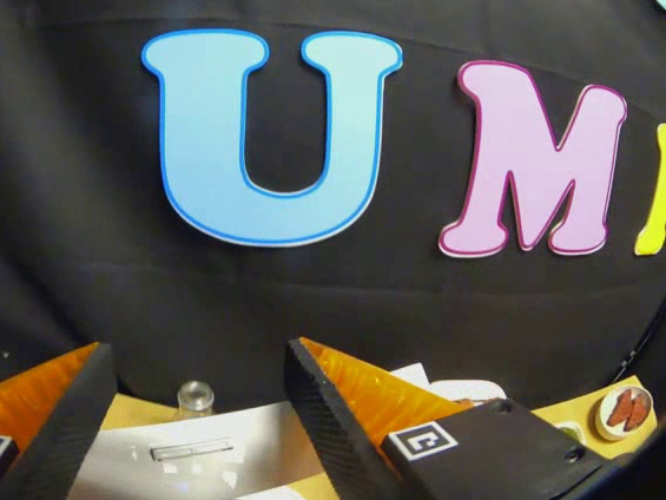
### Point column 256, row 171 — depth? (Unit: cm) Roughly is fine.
44

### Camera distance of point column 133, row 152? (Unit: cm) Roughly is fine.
41

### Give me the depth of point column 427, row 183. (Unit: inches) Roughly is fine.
19

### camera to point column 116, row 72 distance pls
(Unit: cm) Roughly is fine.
36

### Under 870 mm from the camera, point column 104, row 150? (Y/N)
Y

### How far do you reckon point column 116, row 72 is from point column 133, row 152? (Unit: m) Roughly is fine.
0.12

